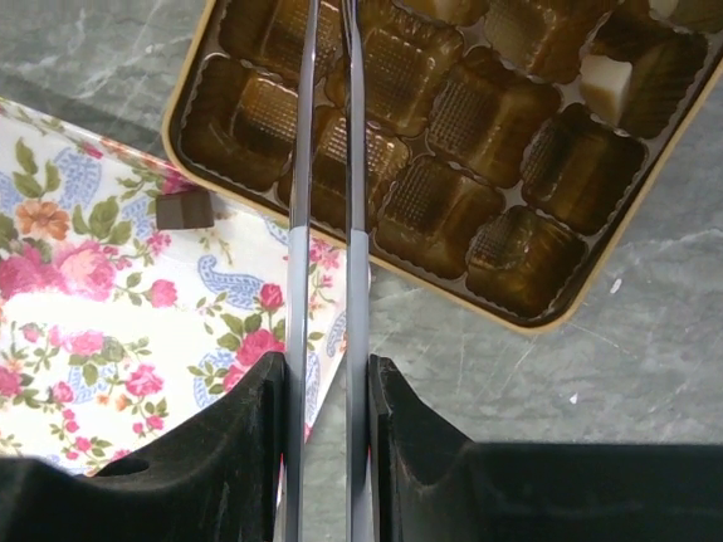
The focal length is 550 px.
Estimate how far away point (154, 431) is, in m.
0.297
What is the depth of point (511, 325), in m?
0.229
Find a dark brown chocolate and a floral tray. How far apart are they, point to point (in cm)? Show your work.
Dark brown chocolate: pixel (181, 208), depth ≈ 24.2 cm
Floral tray: pixel (89, 321), depth ≈ 27.7 cm
Gap in the image plane ≈ 7.8 cm
Depth gap = 27.7 − 24.2 = 3.5 cm
Straight-line distance = √(gap in the image plane² + depth gap²) = √(7.8² + 3.5²) = 8.5 cm
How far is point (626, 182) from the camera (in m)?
0.218
